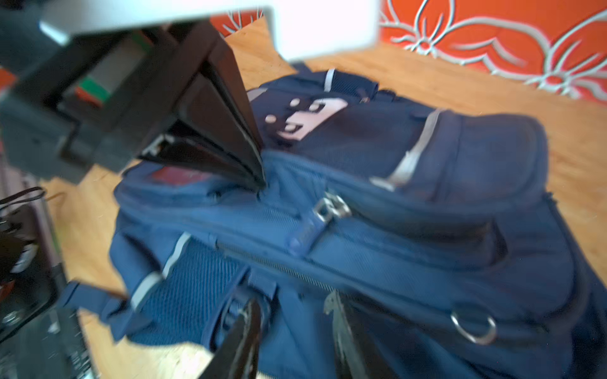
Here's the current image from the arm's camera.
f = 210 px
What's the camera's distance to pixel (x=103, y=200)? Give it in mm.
345mm
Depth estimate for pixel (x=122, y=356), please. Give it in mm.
226mm
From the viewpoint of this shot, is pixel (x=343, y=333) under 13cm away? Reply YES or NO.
YES
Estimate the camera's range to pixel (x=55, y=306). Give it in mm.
263mm
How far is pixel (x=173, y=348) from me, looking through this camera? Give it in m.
0.224m
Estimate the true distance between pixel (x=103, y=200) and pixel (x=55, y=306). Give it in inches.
5.7in
